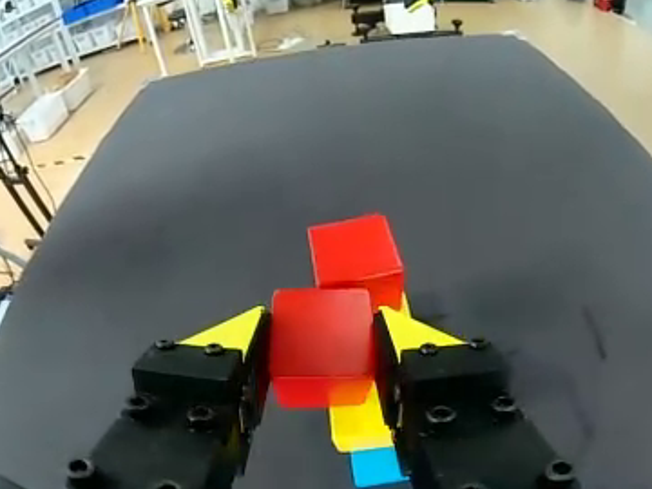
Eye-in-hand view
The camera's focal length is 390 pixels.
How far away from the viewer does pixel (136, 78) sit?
2733 millimeters, roughly.

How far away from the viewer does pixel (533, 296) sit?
237 millimeters, roughly.

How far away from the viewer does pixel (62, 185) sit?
1847 millimeters, roughly.

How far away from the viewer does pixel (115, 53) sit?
3509 millimeters, roughly.

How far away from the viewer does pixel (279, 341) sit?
109 millimeters, roughly.

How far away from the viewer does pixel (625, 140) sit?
323 millimeters, roughly.

